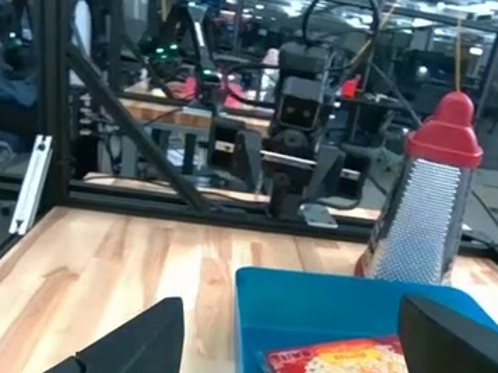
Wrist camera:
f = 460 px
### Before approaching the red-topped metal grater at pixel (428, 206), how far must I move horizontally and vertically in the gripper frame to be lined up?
17.8 centimetres right, then 8.4 centimetres down

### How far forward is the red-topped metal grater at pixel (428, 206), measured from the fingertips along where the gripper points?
39.9 centimetres

